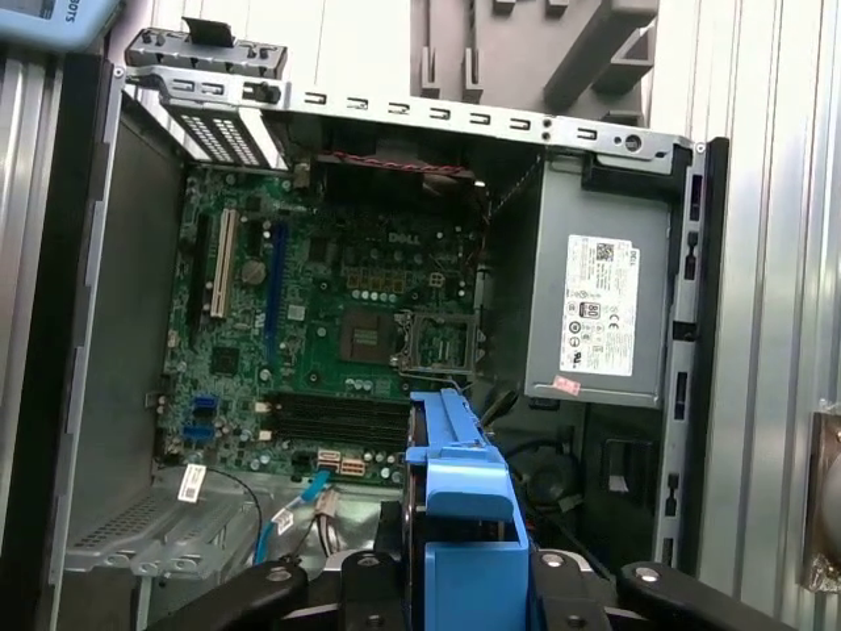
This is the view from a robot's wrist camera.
physical length of the power supply at (599, 209)	11.8 centimetres
gripper opening for the power supply at (599, 209)	7.7 centimetres
spatial distance the power supply at (599, 209) to the printed white sticker at (597, 305)	5.5 centimetres
camera-to-printed white sticker at (597, 305) distance	29.4 centimetres
